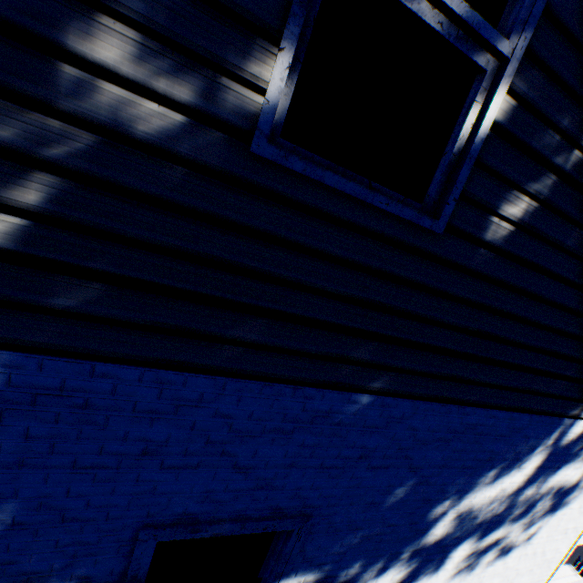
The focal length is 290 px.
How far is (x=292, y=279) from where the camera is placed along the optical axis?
52.6 inches

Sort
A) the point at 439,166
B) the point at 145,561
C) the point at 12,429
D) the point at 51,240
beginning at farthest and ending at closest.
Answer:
the point at 145,561, the point at 439,166, the point at 12,429, the point at 51,240

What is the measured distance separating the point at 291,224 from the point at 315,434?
120 centimetres

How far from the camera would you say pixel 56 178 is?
96 cm

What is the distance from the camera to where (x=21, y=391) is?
1.13 metres

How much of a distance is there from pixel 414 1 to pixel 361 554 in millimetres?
3334

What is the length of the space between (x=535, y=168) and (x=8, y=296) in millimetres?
2458

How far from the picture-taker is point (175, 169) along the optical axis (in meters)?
1.06

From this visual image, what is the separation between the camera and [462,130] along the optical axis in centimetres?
140

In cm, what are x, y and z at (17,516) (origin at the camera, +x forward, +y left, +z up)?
(129, 121, -100)

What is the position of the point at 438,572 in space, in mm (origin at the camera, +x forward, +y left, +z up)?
(2717, -1371, -2619)

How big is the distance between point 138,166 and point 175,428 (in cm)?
116

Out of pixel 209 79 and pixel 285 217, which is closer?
pixel 209 79

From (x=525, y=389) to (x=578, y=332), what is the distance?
0.58m

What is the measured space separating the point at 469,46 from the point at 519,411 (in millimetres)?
2449

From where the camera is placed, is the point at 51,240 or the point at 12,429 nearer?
the point at 51,240

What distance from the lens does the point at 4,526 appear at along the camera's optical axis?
1287 mm

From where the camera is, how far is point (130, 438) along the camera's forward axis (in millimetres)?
1339

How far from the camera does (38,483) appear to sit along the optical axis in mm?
1272

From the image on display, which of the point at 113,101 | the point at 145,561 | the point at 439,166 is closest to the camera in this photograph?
the point at 113,101

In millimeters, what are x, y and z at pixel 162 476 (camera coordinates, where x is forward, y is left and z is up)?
(1457, 644, -927)

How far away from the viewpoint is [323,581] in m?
2.19

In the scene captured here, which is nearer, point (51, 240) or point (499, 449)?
point (51, 240)
